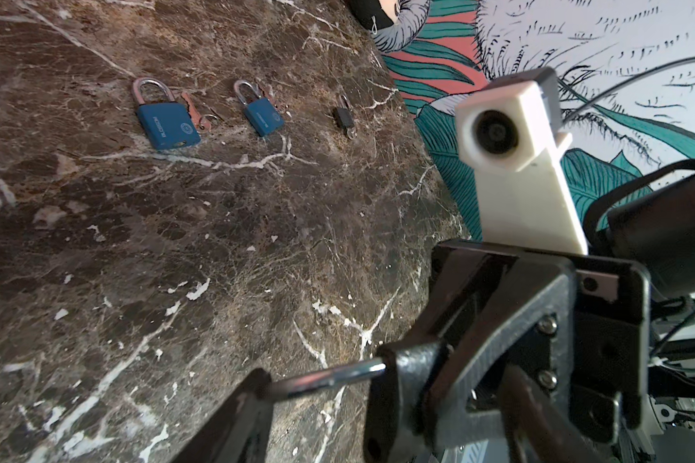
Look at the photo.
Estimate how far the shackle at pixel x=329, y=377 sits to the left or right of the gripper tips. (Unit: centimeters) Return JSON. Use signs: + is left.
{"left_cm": 1.5}

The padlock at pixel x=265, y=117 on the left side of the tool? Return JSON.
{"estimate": true}

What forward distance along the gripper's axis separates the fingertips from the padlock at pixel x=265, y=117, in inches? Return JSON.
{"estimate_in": 12.1}

